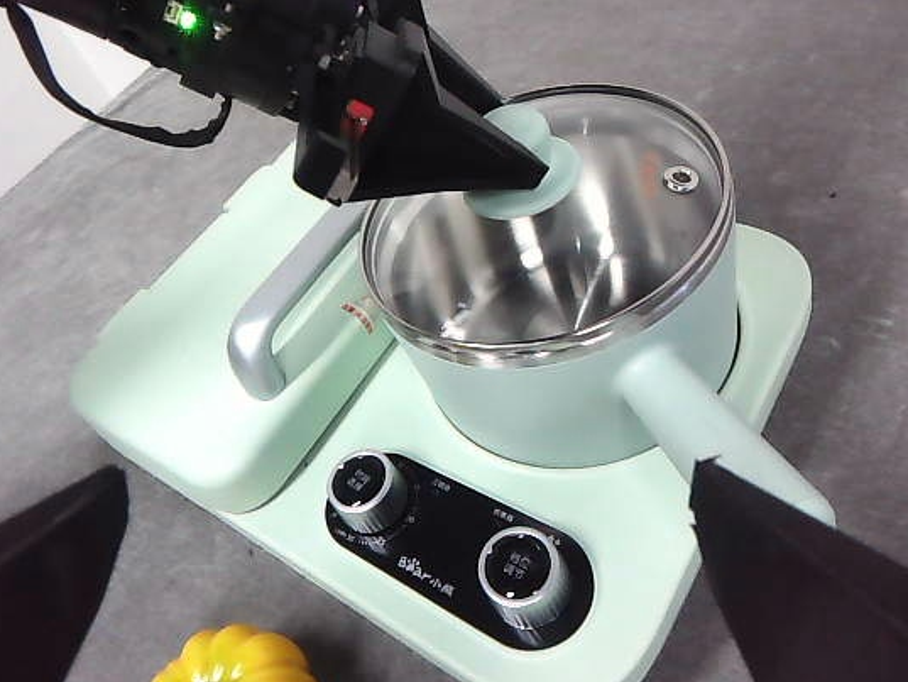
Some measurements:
1. Along the line the hand is pointing, how far ahead of the fingertips does the yellow pumpkin near (234,671) lie?
around 0.151 m
2. How far sideways must you move the gripper to be aligned with the yellow pumpkin near (234,671)?
left: 0.077 m
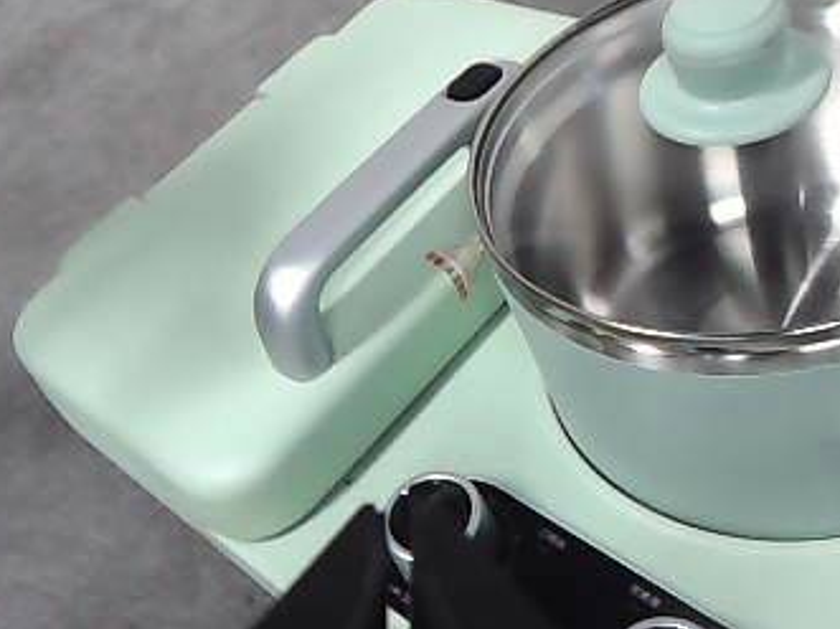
3. Along the line the hand is pointing, how far ahead of the fingertips does the lid near (775,158) lie?
around 0.179 m
4. How far sideways must you move the gripper to be aligned with the lid near (775,158)?
right: 0.097 m
